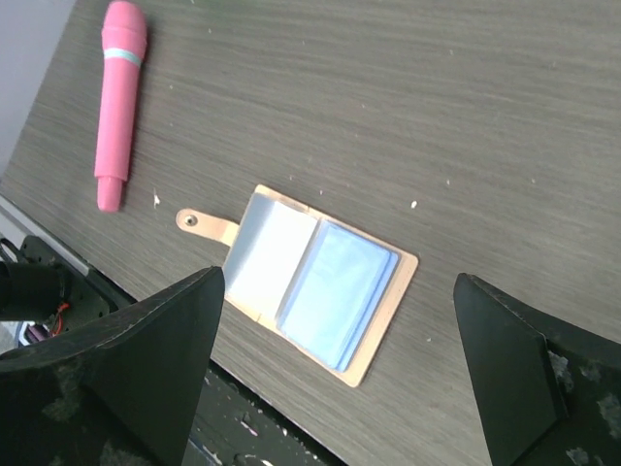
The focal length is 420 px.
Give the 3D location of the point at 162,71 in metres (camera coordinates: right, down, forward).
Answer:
(-0.165, -0.181, 0.482)

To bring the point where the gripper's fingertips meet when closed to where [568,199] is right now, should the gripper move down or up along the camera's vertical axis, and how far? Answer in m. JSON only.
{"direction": "up", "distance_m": 0.039}

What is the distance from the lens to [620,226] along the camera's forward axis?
0.235 m

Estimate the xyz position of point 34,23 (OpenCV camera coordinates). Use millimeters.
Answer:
(-391, -297, 624)

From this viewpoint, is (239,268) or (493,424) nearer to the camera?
(493,424)

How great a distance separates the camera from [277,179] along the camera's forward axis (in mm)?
373

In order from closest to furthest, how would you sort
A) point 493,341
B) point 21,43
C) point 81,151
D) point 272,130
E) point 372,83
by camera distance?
point 493,341 < point 372,83 < point 272,130 < point 81,151 < point 21,43

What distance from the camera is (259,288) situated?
0.347m

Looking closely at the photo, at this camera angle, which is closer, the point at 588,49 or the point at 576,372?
the point at 576,372

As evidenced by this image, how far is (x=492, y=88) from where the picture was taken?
0.948 feet

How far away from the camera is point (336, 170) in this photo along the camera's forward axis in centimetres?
34.3

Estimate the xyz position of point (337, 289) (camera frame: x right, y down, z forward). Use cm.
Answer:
(2.0, 4.2, 31.4)

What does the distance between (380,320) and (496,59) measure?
205 millimetres

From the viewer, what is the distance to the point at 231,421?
35.4 cm

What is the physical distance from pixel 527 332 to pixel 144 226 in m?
0.427

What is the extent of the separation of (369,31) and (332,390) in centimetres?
29.3

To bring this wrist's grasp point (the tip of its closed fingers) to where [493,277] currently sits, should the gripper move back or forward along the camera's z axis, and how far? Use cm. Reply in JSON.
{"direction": "forward", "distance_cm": 11.8}

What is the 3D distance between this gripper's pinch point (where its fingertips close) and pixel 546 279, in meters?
0.173

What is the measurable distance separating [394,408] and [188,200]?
10.73 inches

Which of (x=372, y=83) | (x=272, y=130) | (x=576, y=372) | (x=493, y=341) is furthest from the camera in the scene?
(x=272, y=130)

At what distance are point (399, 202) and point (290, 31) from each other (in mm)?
205

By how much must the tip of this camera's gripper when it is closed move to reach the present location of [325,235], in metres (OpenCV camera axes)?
(0.004, -0.016, 0.179)

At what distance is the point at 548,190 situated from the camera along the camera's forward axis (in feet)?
0.849

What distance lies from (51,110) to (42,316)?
291mm

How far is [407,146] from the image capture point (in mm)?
315

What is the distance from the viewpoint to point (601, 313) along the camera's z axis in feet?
0.764

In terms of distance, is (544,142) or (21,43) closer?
(544,142)
